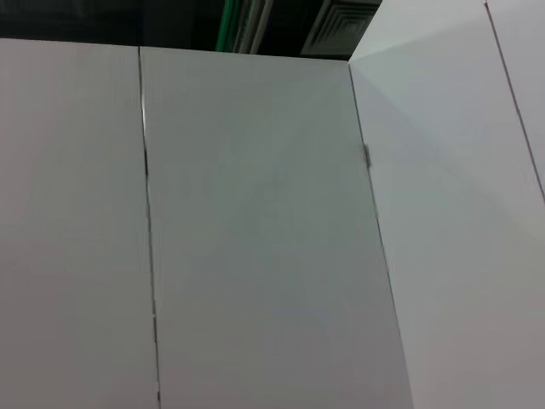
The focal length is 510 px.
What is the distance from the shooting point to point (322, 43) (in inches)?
115.27

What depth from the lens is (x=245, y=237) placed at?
0.822 m

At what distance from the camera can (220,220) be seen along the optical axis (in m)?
0.819

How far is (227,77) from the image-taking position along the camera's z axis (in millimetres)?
908

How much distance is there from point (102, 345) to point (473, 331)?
495 mm

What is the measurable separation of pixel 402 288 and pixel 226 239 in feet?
0.960

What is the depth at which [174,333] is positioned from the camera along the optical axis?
0.750 metres

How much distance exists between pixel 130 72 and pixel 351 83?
403mm

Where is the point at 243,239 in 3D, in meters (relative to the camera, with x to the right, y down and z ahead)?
(-0.055, 0.053, 0.821)

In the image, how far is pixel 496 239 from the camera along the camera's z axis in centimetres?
60.5

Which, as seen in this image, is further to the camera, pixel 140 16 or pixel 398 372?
pixel 140 16

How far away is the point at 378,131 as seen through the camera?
2.922 feet

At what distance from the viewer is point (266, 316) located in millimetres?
793

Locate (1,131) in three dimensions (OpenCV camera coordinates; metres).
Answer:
(-0.408, -0.109, 0.767)

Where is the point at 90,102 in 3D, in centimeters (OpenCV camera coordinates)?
(-29.6, -16.3, 81.9)

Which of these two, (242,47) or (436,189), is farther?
(242,47)

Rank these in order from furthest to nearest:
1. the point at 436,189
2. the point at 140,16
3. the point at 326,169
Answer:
the point at 140,16
the point at 326,169
the point at 436,189

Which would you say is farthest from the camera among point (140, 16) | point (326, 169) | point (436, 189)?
point (140, 16)

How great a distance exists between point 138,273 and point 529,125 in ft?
1.793

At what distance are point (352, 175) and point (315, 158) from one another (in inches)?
2.89

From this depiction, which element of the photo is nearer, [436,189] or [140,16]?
[436,189]

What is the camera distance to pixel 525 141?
553 mm

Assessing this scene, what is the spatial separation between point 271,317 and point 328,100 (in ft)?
1.361
